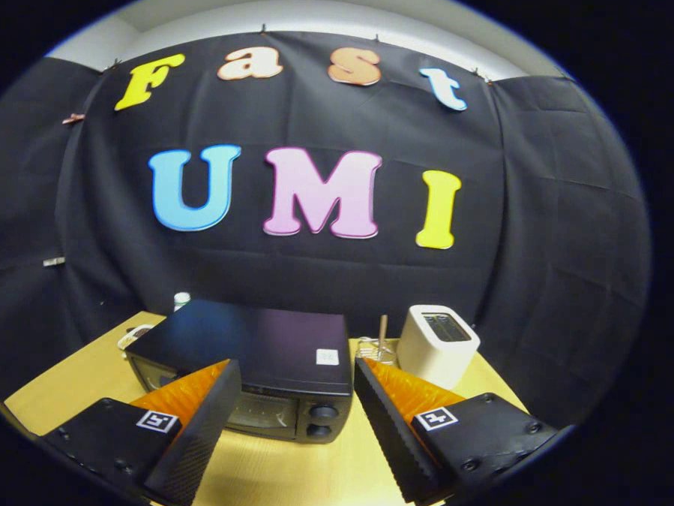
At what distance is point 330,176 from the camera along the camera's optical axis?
78.9cm

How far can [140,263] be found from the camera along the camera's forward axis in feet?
2.158

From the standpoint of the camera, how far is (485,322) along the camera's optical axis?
3.186ft

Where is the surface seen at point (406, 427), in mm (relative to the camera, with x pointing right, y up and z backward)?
(31, -75, -68)

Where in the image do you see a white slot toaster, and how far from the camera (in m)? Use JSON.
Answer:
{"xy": [438, 344], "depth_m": 0.414}

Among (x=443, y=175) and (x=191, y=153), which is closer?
(x=191, y=153)

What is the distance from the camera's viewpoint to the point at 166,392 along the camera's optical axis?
7.8 cm

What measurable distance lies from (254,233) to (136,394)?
2.109ft

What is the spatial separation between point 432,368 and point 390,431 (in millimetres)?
430

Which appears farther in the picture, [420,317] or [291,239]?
[291,239]

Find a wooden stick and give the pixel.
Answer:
(383, 326)

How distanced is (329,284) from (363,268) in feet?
0.446

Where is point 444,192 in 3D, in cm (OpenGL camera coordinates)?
(43.2, 27.1, -87.8)

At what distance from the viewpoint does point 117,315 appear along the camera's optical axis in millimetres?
619

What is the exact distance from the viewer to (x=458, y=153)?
86.9 cm

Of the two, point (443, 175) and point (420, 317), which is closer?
point (420, 317)

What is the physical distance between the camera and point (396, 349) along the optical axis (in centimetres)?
57.7

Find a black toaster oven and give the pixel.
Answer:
[256,349]

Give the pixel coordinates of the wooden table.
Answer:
[68,379]

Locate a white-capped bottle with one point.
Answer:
[181,301]

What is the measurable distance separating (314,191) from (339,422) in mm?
731

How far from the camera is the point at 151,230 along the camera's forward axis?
2.261 feet
